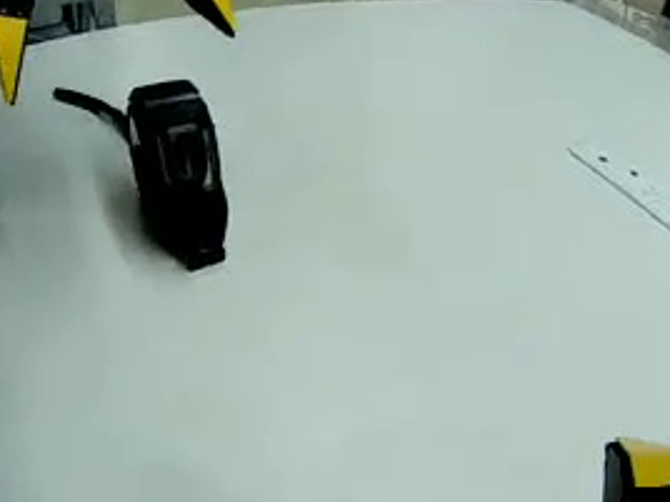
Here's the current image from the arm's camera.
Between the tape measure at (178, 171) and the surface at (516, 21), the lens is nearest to the tape measure at (178, 171).
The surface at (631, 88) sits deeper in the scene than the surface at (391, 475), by 41.8 cm.
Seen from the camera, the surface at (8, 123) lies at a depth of 40.0 cm.
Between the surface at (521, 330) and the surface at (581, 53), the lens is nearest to the surface at (521, 330).
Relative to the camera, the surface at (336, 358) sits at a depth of 26.9 cm.
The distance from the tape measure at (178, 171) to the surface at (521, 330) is 21.6 cm.
